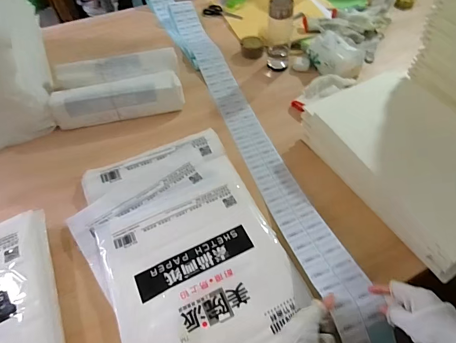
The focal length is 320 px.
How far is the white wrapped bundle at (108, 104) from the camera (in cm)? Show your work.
Endpoints: (51, 113), (183, 89)
Actual span ≈ 32.8 cm
Span in the image = √((183 − 51)² + (113 − 89)²) = 134 px
Distance = focal length × actual span / span in the image = 320 × 32.8 / 134 = 78.3 cm
